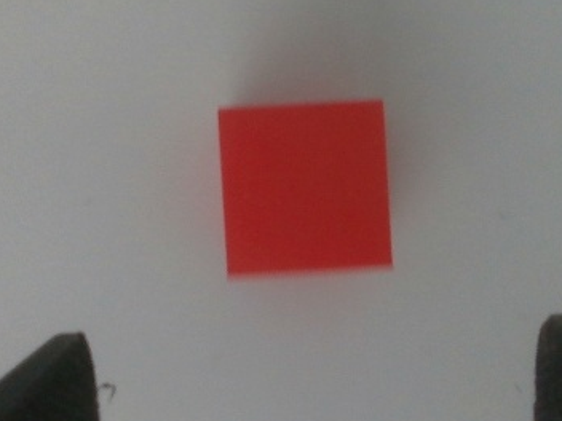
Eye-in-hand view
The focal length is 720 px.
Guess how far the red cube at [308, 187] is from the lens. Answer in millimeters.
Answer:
Somewhere near 206 millimeters.
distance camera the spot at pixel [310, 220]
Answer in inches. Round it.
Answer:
It's 8 inches away.
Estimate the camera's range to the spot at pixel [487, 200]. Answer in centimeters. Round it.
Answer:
That's 26 centimeters.
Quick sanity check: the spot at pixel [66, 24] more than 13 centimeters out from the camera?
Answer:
yes
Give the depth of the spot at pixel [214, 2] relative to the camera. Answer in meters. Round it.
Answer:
0.25 meters or so.
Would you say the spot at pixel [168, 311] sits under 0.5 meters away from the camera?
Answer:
yes
